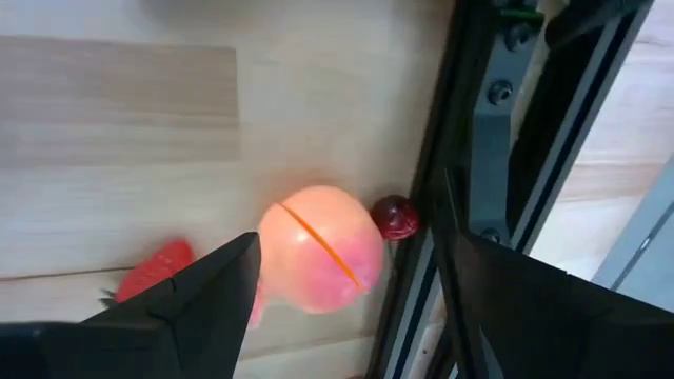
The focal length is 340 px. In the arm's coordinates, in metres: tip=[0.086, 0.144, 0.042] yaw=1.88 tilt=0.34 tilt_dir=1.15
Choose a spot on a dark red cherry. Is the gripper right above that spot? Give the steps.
Dark red cherry: at (395, 215)
Where the gripper would land: (328, 164)
Gap right in the image ≈ 0.027 m
Gap up in the image ≈ -0.022 m
Image right, in the arm's axes = (cos(yaw), sin(yaw)) = (cos(1.88), sin(1.88)) = (-0.304, 0.953)
Image up, in the arm's axes = (-sin(yaw), cos(yaw)) = (-0.953, -0.304)
Move = gap right * image right + gap up * image up = 0.027 * (-0.304, 0.953) + (-0.022) * (-0.953, -0.304) = (0.013, 0.032) m
Goal = tip + move = (0.086, 0.144) + (0.013, 0.032) = (0.099, 0.176) m
Distance to move = sqrt(0.013^2 + 0.032^2) = 0.035 m
Lined up (within 0.02 m)? 0.035 >= 0.02, so no
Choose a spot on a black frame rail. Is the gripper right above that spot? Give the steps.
Black frame rail: at (495, 137)
Where the gripper would land: (328, 164)
Gap right in the image ≈ 0.058 m
Gap up in the image ≈ 0.020 m
Image right, in the arm's axes = (cos(yaw), sin(yaw)) = (cos(1.88), sin(1.88)) = (-0.304, 0.953)
Image up, in the arm's axes = (-sin(yaw), cos(yaw)) = (-0.953, -0.304)
Move = gap right * image right + gap up * image up = 0.058 * (-0.304, 0.953) + 0.020 * (-0.953, -0.304) = (-0.037, 0.049) m
Goal = tip + move = (0.086, 0.144) + (-0.037, 0.049) = (0.049, 0.193) m
Distance to move = sqrt((-0.037)^2 + 0.049^2) = 0.061 m
Lined up (within 0.02 m)? 0.061 >= 0.02, so no
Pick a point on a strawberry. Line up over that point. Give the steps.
Strawberry: at (158, 271)
Where the gripper would land: (328, 164)
Gap right in the image ≈ -0.078 m
Gap up in the image ≈ -0.034 m
Image right, in the arm's axes = (cos(yaw), sin(yaw)) = (cos(1.88), sin(1.88)) = (-0.304, 0.953)
Image up, in the arm's axes = (-sin(yaw), cos(yaw)) = (-0.953, -0.304)
Move = gap right * image right + gap up * image up = -0.078 * (-0.304, 0.953) + (-0.034) * (-0.953, -0.304) = (0.056, -0.064) m
Goal = tip + move = (0.086, 0.144) + (0.056, -0.064) = (0.142, 0.080) m
Distance to move = sqrt(0.056^2 + (-0.064)^2) = 0.085 m
Already lined up (within 0.02 m)? 0.085 >= 0.02, so no
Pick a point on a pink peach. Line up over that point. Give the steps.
Pink peach: at (320, 251)
Where the gripper would land: (328, 164)
Gap right in the image ≈ -0.012 m
Gap up in the image ≈ -0.016 m
Image right, in the arm's axes = (cos(yaw), sin(yaw)) = (cos(1.88), sin(1.88)) = (-0.304, 0.953)
Image up, in the arm's axes = (-sin(yaw), cos(yaw)) = (-0.953, -0.304)
Move = gap right * image right + gap up * image up = -0.012 * (-0.304, 0.953) + (-0.016) * (-0.953, -0.304) = (0.019, -0.007) m
Goal = tip + move = (0.086, 0.144) + (0.019, -0.007) = (0.105, 0.137) m
Distance to move = sqrt(0.019^2 + (-0.007)^2) = 0.02025 m
Already lined up (within 0.02 m)? 0.02025 >= 0.02, so no
